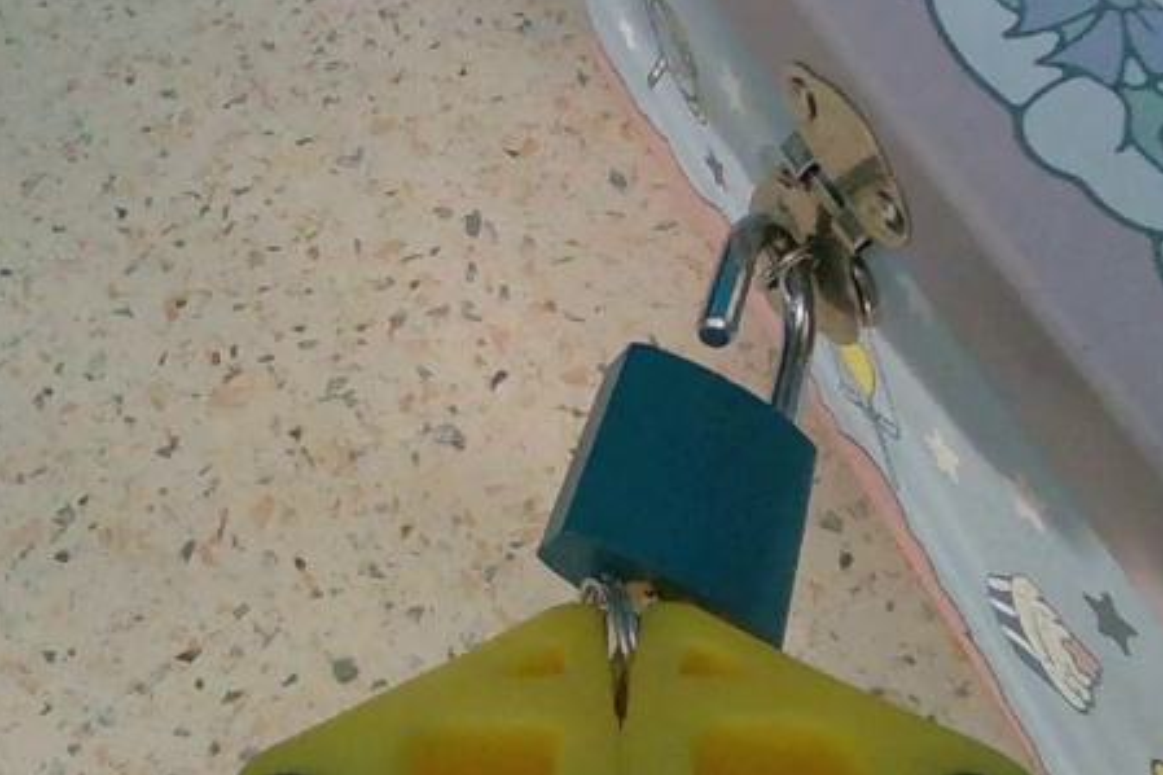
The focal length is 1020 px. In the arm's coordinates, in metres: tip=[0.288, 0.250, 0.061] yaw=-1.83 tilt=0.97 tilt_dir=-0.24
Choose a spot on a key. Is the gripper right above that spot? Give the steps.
Key: at (617, 625)
Spot straight below the gripper: (631, 729)
Gap right in the image: about -0.001 m
Gap up in the image: about 0.002 m
Image right, in the arm's axes = (cos(yaw), sin(yaw)) = (cos(-1.83), sin(-1.83)) = (-0.256, -0.967)
Image up, in the arm's axes = (-sin(yaw), cos(yaw)) = (0.967, -0.256)
Move = gap right * image right + gap up * image up = -0.001 * (-0.256, -0.967) + 0.002 * (0.967, -0.256) = (0.002, 0.000) m
Goal = tip + move = (0.288, 0.250) + (0.002, 0.000) = (0.290, 0.250) m
Length of the move = sqrt(0.002^2 + 0.000^2) = 0.002 m
Lined up (within 0.02 m)? 0.002 < 0.02, so yes
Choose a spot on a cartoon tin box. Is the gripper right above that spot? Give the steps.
Cartoon tin box: at (1125, 47)
Spot straight below the gripper: (631, 729)
Gap right in the image: about 0.048 m
Gap up in the image: about 0.051 m
Image right, in the arm's axes = (cos(yaw), sin(yaw)) = (cos(-1.83), sin(-1.83)) = (-0.256, -0.967)
Image up, in the arm's axes = (-sin(yaw), cos(yaw)) = (0.967, -0.256)
Move = gap right * image right + gap up * image up = 0.048 * (-0.256, -0.967) + 0.051 * (0.967, -0.256) = (0.037, -0.059) m
Goal = tip + move = (0.288, 0.250) + (0.037, -0.059) = (0.325, 0.191) m
Length of the move = sqrt(0.037^2 + (-0.059)^2) = 0.070 m
Lined up (within 0.02 m)? 0.070 >= 0.02, so no
